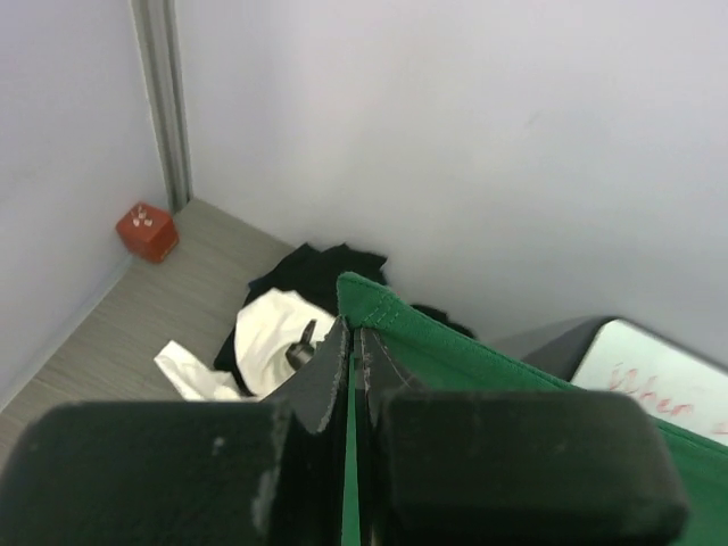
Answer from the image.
Question: Let me know the depth of the small red block seen at (146, 231). Answer in millimeters.
Answer: Around 605 mm.

Question: Give me the depth of point (272, 295). Answer in millimeters.
Answer: Around 534 mm.

Question: Compute the depth of point (469, 190) in camera coordinates. Answer in millimeters.
Answer: About 496 mm from the camera.

Question: Estimate the distance between the camera and point (82, 73). Answer in millimeters.
Answer: About 422 mm.

